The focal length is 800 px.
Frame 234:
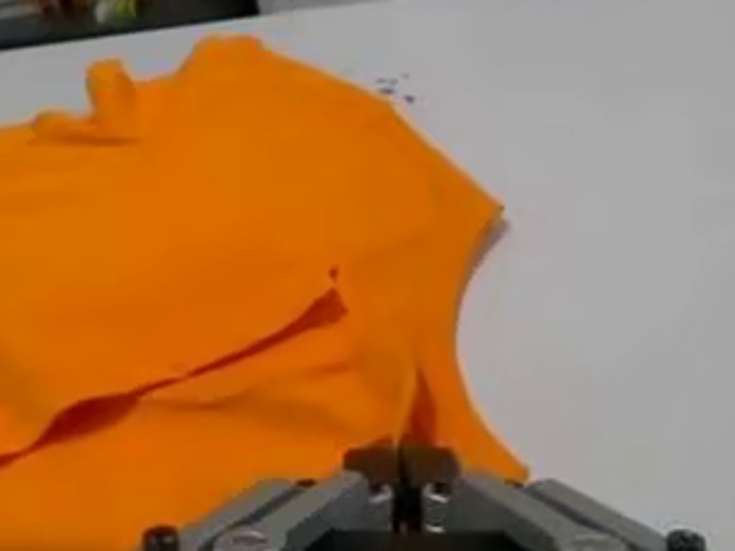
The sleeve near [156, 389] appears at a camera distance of 27.9 cm.
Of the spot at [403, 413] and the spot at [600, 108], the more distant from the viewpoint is the spot at [600, 108].
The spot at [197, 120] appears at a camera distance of 44.1 cm.
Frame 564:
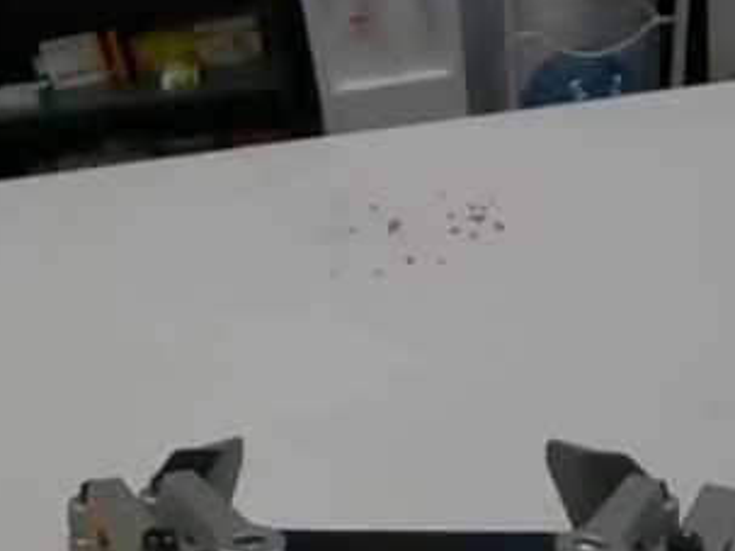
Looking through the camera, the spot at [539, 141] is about 59.1 cm away.
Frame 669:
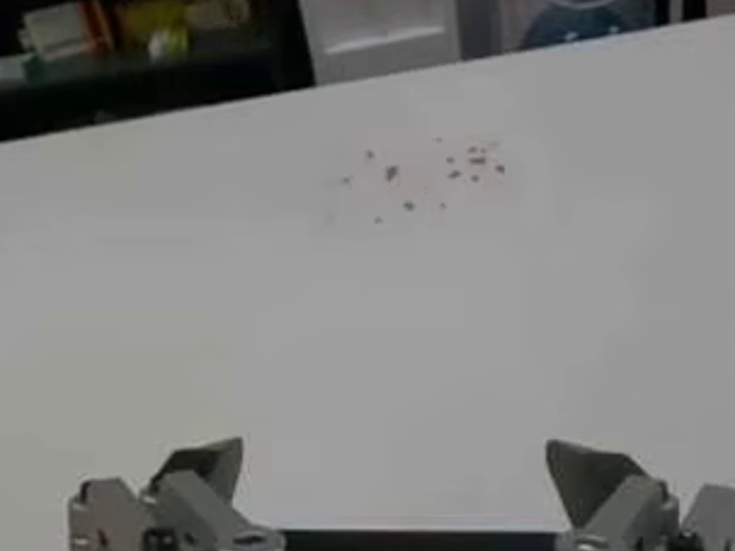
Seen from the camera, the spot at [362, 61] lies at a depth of 158.8 cm.
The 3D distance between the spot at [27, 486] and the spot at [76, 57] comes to 165.4 cm.
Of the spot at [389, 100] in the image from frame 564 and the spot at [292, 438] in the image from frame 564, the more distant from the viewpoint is the spot at [389, 100] in the image from frame 564.
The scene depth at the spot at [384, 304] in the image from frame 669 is 41.1 cm.
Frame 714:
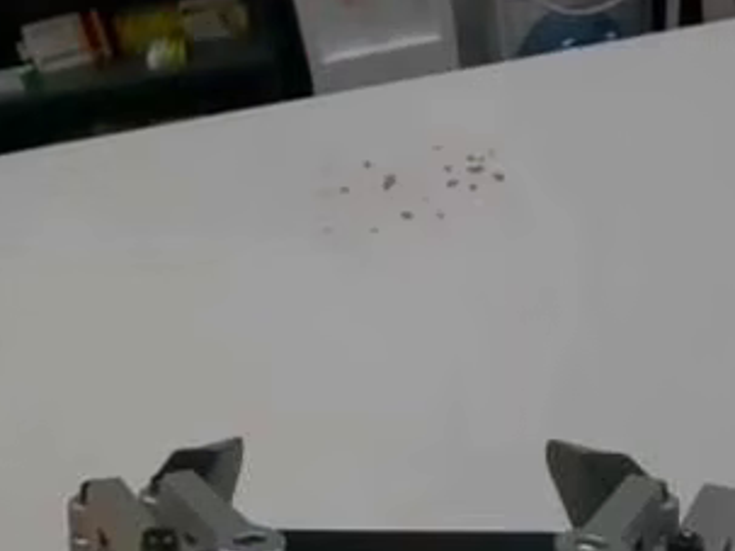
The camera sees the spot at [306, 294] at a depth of 43.3 cm.
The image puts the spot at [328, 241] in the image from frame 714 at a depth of 46.9 cm.
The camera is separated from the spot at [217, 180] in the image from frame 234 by 38.8 cm.
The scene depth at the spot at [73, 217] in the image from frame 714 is 55.3 cm.
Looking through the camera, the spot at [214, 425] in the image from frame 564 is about 40.5 cm away.
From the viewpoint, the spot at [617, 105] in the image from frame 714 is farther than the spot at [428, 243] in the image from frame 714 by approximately 8.0 cm.
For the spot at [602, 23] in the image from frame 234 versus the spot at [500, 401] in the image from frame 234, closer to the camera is the spot at [500, 401] in the image from frame 234.
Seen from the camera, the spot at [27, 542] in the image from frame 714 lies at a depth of 33.5 cm.
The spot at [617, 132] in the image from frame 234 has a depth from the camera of 38.7 cm.
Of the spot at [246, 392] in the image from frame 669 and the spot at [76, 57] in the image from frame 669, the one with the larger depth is the spot at [76, 57] in the image from frame 669.
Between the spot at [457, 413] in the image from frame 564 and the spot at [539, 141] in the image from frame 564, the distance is 27.7 cm.
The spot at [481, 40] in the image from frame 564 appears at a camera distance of 189.1 cm.
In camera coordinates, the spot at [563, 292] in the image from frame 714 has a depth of 39.6 cm.
